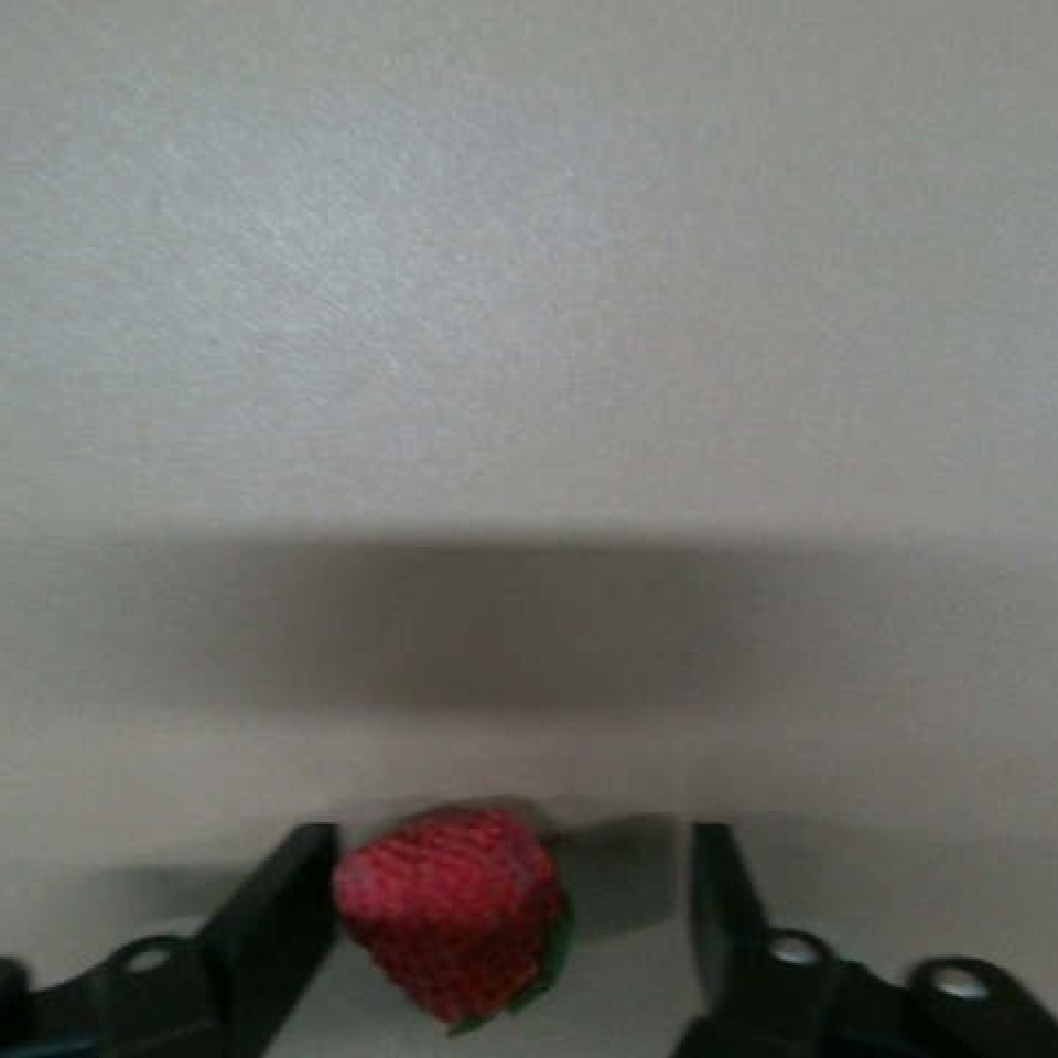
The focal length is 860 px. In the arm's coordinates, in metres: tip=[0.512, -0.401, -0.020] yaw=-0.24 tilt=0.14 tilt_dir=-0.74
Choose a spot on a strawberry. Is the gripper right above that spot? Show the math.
Strawberry: at (457, 904)
Going straight down, the gripper lands at: (510, 861)
Gap right in the image ≈ -0.009 m
Gap up in the image ≈ 0.012 m (as if seen from straight overhead; perspective puts the point's pixel below the landing spot)
Image right, in the arm's axes = (cos(yaw), sin(yaw)) = (cos(-0.24), sin(-0.24)) = (0.971, -0.238)
Image up, in the arm's axes = (-sin(yaw), cos(yaw)) = (0.238, 0.971)
Move = gap right × image right + gap up × image up = -0.009 × (0.971, -0.238) + 0.012 × (0.238, 0.971) = (-0.006, 0.014) m
Goal = tip + move = (0.512, -0.401) + (-0.006, 0.014) = (0.506, -0.387) m
Length of the move = √((-0.006)² + 0.014²) = 0.015 m
Lined up (within 0.02 m)? 0.015 < 0.02, so yes
